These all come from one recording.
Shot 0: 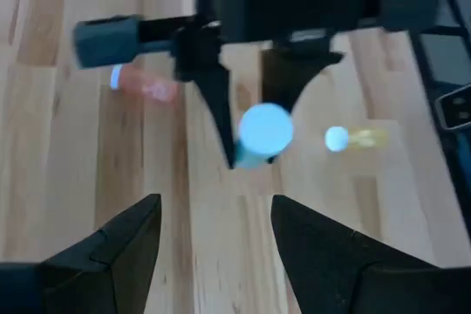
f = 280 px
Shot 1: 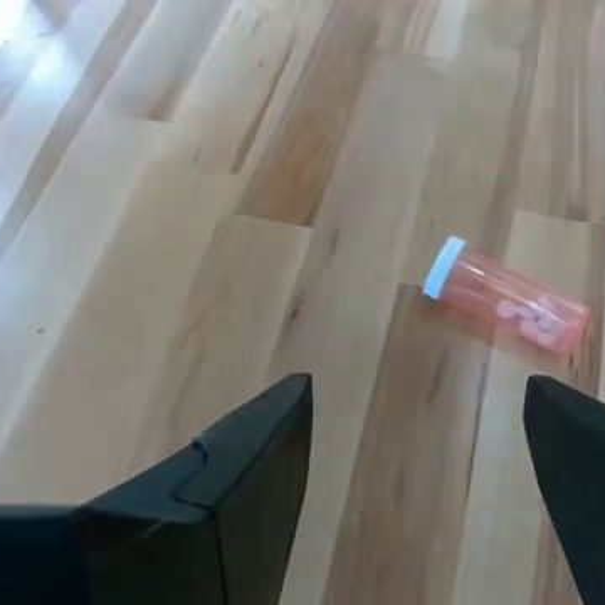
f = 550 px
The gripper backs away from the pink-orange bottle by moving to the left.
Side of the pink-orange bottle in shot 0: left.
